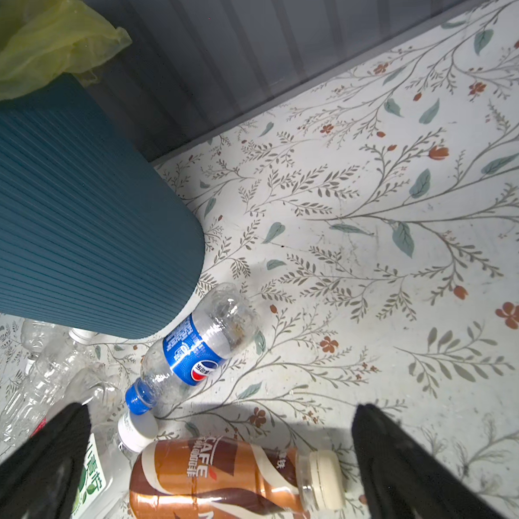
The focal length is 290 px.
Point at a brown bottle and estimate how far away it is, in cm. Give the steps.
Pixel: (212, 476)
Endpoints: (131, 477), (341, 477)
Span in pixels = 341 - 131 = 210 px
Real span ≈ 16.3 cm
Distance = focal length · real span / span in pixels = 290 · 16.3 / 210 = 22.5 cm
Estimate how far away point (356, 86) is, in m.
0.367
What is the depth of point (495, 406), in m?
0.191
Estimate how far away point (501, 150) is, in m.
0.250
